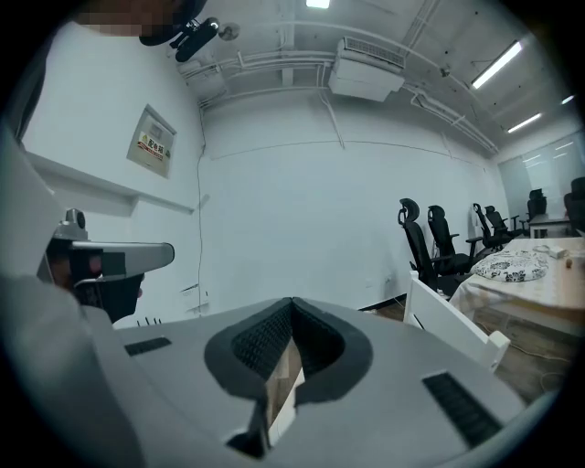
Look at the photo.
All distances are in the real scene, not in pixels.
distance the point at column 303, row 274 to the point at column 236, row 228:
81 centimeters
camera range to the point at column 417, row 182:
141 centimeters
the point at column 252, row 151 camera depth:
138 centimeters
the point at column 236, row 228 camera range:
134 centimeters
